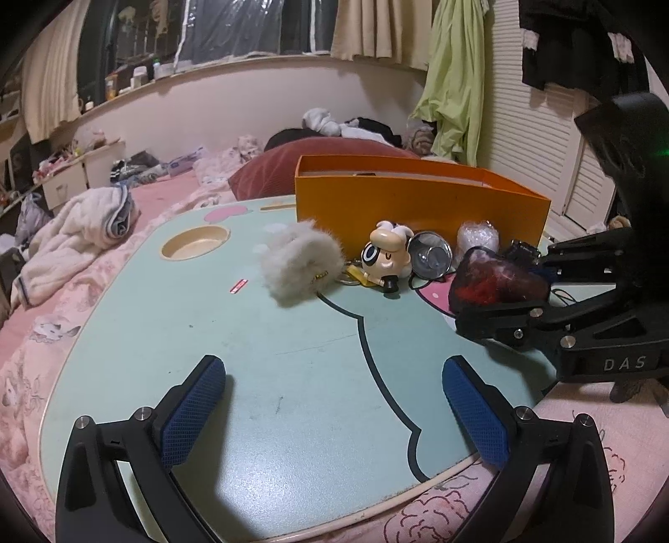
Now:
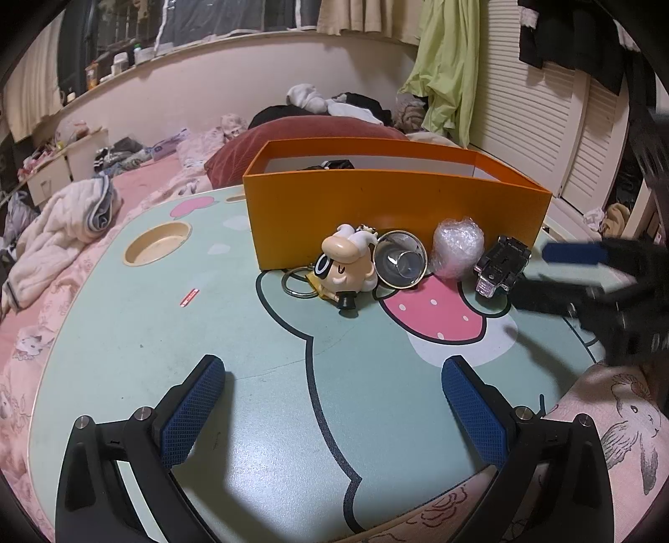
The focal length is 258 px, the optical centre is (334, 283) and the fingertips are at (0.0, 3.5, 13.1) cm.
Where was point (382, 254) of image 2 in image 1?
[413, 251]
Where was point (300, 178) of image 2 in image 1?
[348, 181]
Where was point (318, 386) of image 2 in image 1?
[373, 354]
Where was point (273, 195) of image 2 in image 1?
[321, 196]
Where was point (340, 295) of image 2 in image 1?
[385, 279]
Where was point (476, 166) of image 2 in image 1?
[484, 182]
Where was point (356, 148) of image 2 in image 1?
[380, 164]
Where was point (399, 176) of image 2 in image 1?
[428, 184]
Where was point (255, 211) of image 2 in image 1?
[305, 210]
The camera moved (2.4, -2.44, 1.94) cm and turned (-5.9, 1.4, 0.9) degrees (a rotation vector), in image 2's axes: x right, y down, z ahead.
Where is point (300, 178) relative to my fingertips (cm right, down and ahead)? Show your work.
Match in image 1: (348, 181)
Lens distortion: too large to triangulate
Depth ~ 12.9 cm
Right of the camera ~ -1.8 cm
Down from the camera ~ -5.6 cm
From the fingertips = (right, down, depth) - fingertips = (-1.8, -5.6, 12.9) - (0.0, 3.5, 13.1) = (-1.8, -9.1, -0.2) cm
Is that point where the fingertips would close? no
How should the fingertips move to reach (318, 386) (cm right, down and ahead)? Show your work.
Match in image 1: (373, 354)
Lens distortion: small
Corrected for the turn = (373, 354) rotated by (5.9, -1.4, -0.9) degrees = (367, 325)
Parallax in y = 325 - 386 = -61 px
Pixels from centre = 325 - 283 = 42 px
Depth = (focal length * move down - pixels from centre * move ahead) / parallax = (258 * (-2.44) - 42 * 1.94) / (-61) = (-629.52 - 81.48) / (-61) = -711 / (-61) = 11.7 cm
Right of the camera ~ -0.8 cm
Down from the camera ~ 4.9 cm
From the fingertips = (right, down, depth) - fingertips = (-0.8, 4.9, 11.7) - (0.0, 3.5, 13.1) = (-0.8, 1.4, -1.4) cm
Is that point where the fingertips would close? maybe
